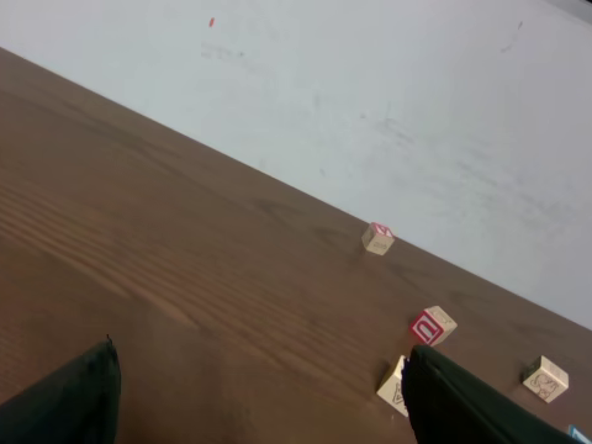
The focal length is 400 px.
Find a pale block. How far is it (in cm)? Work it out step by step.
Location: (546, 380)
Endpoints: (535, 393), (557, 367)
Apparent size = √((557 − 535)² + (393 − 367)²) = 34 px
Physical size ≈ 3.7 cm
Depth = focal length × physical size / apparent size = 400 × 3.7 / 34 = 43.5 cm
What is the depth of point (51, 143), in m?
0.450
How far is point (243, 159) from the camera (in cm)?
62.0
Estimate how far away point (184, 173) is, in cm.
51.8
